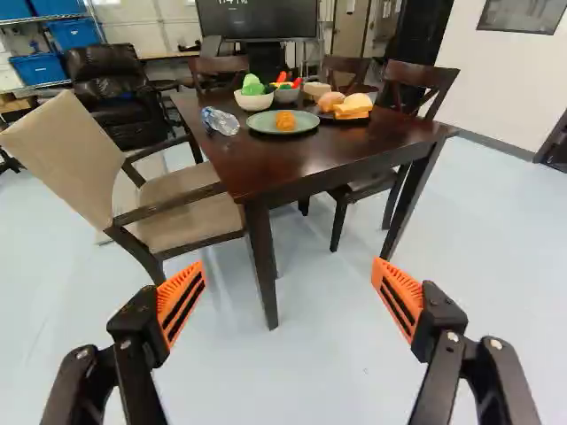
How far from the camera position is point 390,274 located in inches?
6.01

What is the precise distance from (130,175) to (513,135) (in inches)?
134.02

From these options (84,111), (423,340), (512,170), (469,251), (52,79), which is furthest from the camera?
(52,79)

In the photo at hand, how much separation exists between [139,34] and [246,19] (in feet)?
5.172

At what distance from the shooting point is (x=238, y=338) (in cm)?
85.5

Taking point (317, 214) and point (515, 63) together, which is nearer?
point (317, 214)

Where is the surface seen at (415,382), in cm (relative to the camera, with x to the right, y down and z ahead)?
(44.2, 57.3, 75.1)

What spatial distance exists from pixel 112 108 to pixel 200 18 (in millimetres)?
1524

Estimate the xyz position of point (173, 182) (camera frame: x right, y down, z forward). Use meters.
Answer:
(-0.508, -0.171, 0.915)

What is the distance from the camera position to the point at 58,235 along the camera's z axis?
130.1cm

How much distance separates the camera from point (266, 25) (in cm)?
280.0

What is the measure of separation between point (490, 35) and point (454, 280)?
9.094ft

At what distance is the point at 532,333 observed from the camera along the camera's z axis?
0.868 m

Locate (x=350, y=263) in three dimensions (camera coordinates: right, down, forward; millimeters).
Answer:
(314, 219, 1135)

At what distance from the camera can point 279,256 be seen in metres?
1.190

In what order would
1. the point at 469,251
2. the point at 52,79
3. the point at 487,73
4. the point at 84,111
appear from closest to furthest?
the point at 84,111, the point at 469,251, the point at 487,73, the point at 52,79

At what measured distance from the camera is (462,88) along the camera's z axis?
98.05 inches

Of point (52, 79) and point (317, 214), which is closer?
point (317, 214)

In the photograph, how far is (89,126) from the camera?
652mm

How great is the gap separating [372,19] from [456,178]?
467.5cm

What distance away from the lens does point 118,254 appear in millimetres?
1179

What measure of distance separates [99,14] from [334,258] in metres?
4.192
